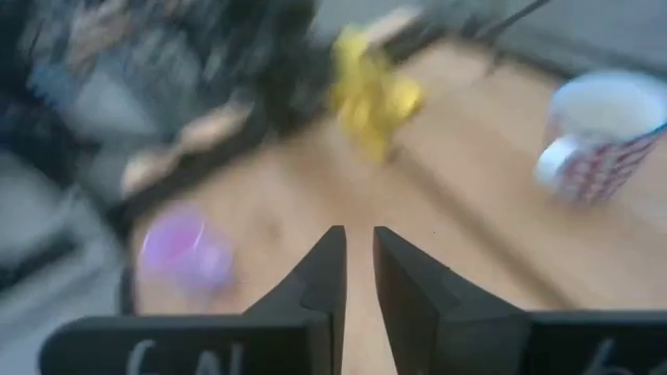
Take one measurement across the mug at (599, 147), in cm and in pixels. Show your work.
Actual span ≈ 13.0 cm
Edges: (586, 204), (619, 71)
Apparent span = √((619 - 586)² + (204 - 71)²) = 137 px
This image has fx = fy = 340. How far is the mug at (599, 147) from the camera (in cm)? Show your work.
Depth = focal length · actual span / apparent span = 340 · 13.0 / 137 = 32.3 cm
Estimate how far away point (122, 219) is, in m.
0.59
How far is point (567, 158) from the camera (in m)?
0.29
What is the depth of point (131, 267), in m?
0.54
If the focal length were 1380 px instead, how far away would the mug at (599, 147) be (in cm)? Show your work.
Depth = focal length · actual span / apparent span = 1380 · 13.0 / 137 = 130.9 cm
